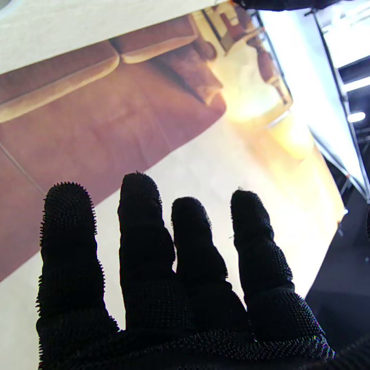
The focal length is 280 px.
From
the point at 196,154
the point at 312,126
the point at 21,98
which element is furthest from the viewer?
the point at 312,126

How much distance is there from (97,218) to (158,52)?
1.698 ft

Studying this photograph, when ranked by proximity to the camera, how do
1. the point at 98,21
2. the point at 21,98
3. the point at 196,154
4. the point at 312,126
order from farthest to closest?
the point at 312,126, the point at 196,154, the point at 21,98, the point at 98,21

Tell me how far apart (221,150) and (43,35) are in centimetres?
63.7

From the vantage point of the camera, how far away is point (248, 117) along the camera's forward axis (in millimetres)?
1056

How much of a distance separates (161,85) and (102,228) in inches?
17.78

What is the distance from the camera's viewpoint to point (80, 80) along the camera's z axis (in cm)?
76.2

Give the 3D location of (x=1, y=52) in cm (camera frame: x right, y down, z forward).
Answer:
(-26.8, -19.6, 46.3)

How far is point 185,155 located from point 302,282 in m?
0.77

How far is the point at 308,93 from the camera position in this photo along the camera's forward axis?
125.3 centimetres

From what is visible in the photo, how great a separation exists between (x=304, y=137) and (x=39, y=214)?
1.05 m

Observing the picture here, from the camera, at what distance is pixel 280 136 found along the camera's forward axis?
1.14 meters

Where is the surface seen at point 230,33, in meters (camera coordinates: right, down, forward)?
(0.171, -0.560, 1.022)

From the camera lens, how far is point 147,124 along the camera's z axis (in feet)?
2.81

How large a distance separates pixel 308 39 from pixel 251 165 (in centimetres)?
58.5

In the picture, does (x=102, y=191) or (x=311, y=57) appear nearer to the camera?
(x=102, y=191)

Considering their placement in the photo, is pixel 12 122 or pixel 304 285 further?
pixel 304 285

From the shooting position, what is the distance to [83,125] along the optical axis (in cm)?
77.7

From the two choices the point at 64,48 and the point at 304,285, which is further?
the point at 304,285

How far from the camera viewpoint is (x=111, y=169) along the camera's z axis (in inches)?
32.38

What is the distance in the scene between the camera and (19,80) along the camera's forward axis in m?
0.70

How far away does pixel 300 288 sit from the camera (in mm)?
1151

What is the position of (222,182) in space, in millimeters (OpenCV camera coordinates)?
(137, -8, 998)
